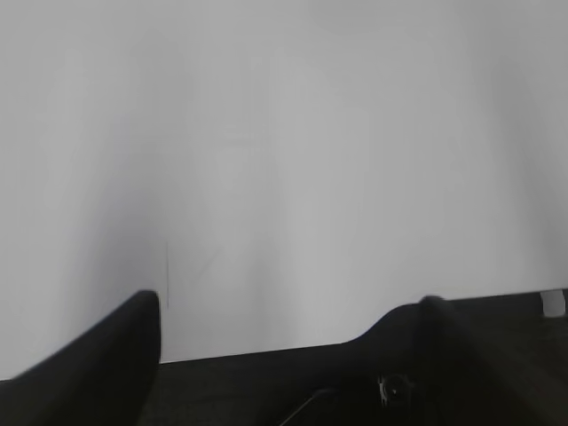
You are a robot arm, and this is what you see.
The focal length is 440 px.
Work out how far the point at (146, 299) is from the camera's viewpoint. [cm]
10.9 centimetres
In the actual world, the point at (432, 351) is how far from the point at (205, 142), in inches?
12.1 inches
